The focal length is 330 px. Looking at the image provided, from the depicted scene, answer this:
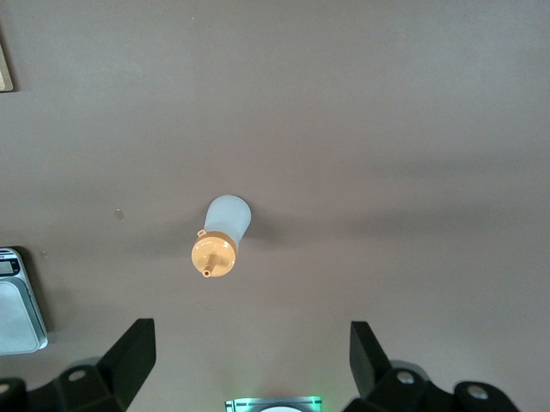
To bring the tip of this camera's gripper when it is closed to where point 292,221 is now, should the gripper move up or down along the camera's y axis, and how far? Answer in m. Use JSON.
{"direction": "up", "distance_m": 0.036}

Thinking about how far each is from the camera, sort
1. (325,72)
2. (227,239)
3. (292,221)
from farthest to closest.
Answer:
(292,221) → (325,72) → (227,239)

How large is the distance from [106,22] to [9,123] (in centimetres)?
22.3

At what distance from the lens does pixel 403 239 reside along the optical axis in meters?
0.563

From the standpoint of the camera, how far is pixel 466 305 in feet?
1.975

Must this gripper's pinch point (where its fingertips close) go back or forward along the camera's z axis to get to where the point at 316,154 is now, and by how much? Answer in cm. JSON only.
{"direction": "forward", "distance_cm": 35.7}

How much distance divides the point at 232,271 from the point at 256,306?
0.271ft

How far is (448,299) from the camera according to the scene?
598 mm

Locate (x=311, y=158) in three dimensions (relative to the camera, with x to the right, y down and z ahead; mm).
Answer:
(54, -77, 522)

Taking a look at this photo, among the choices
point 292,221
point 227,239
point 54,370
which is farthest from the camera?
point 54,370

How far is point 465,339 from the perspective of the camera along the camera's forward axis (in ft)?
2.048

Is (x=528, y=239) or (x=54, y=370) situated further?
(x=54, y=370)

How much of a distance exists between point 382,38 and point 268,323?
1.664 ft

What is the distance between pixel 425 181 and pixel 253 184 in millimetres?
278

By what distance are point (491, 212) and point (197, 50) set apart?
1.742 ft

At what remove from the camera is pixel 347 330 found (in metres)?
0.619

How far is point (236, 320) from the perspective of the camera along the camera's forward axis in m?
0.615

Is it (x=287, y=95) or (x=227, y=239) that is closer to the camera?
(x=227, y=239)

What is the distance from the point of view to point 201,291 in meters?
0.597

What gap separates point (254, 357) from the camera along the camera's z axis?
2.101ft

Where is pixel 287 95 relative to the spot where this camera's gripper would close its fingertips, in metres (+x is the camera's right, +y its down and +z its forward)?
(0.026, -0.226, 0.330)

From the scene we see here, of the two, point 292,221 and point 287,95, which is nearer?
point 287,95

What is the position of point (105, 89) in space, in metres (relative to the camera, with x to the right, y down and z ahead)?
(-0.257, -0.177, 0.494)

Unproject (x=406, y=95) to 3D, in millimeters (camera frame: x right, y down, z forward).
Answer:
(192, -167, 493)

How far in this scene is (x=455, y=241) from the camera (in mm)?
564

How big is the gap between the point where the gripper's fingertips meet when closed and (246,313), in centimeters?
46.8

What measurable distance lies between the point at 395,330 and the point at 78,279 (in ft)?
1.926
